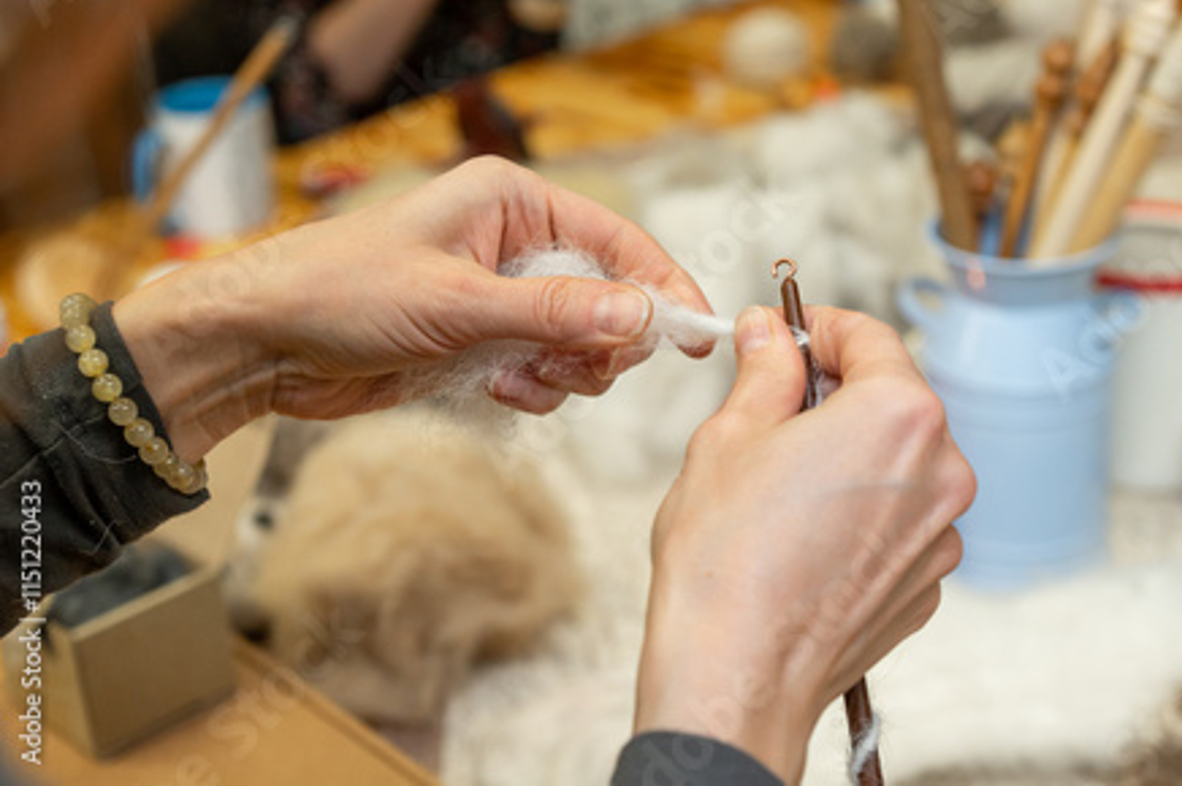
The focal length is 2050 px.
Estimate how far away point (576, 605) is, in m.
0.81
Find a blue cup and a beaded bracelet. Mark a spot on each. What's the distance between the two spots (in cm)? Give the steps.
Blue cup: at (1023, 405), depth: about 81.3 cm
Beaded bracelet: at (123, 405), depth: about 65.5 cm
Gap across the image: about 31.4 cm
Depth gap = 81.3 - 65.5 = 15.8 cm
Straight-line distance = sqrt(gap across the image^2 + depth gap^2) = sqrt(31.4^2 + 15.8^2) = 35.2 cm
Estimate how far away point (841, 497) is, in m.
0.57
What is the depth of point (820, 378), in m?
0.64
